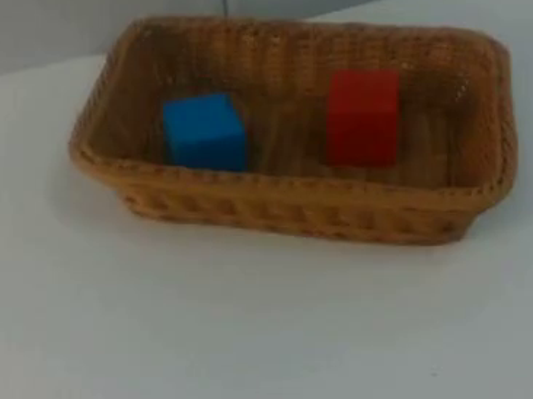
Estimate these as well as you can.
Estimate the physical length of the basket at <291, 216> from the picture. In centimeters, please. Answer: 29.4 centimeters
